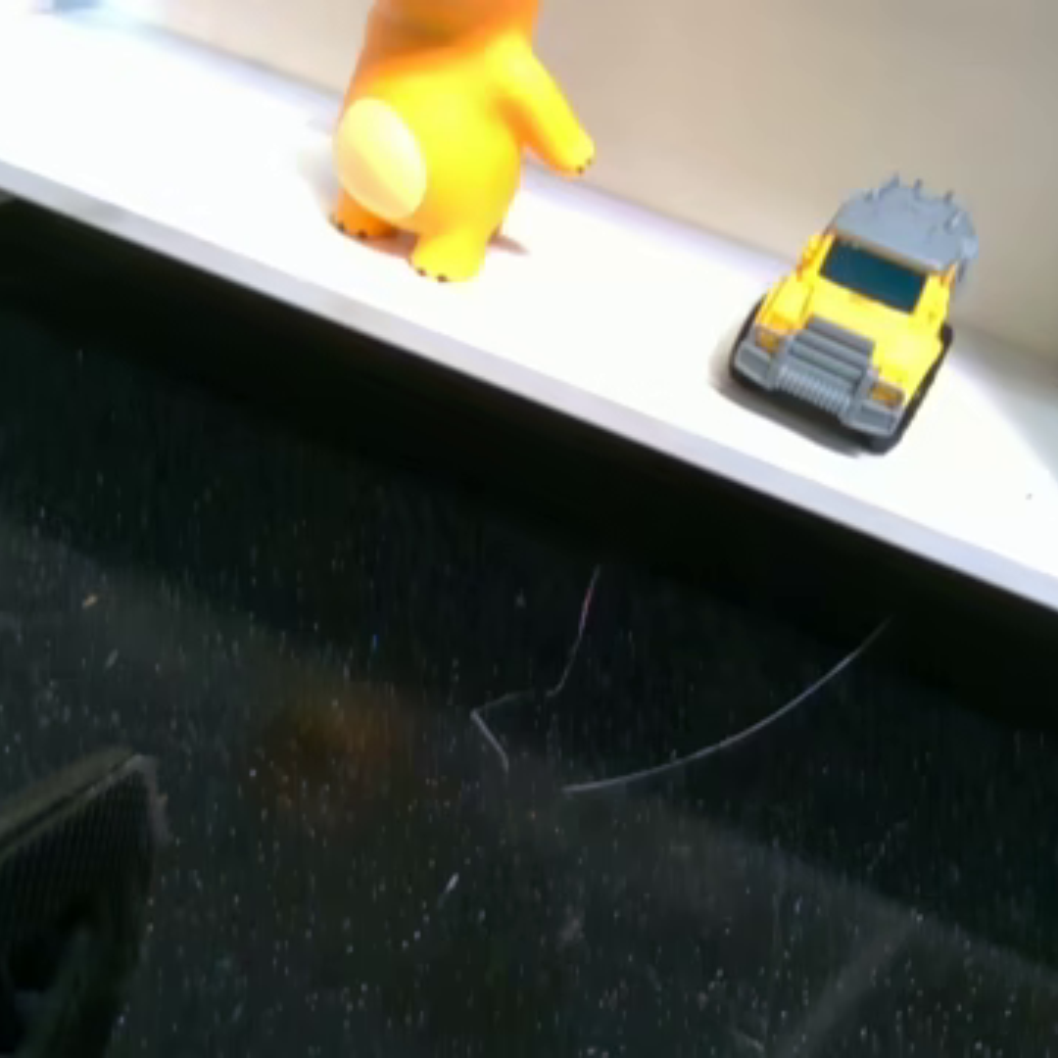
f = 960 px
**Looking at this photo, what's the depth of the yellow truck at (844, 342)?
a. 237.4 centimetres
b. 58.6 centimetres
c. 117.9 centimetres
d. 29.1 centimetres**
d. 29.1 centimetres

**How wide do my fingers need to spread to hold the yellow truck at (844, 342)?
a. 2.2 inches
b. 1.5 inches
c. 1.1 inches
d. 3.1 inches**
a. 2.2 inches

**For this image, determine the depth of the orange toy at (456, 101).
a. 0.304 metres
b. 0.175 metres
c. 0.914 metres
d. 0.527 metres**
a. 0.304 metres

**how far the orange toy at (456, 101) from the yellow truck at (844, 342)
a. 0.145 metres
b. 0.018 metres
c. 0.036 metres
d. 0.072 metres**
a. 0.145 metres

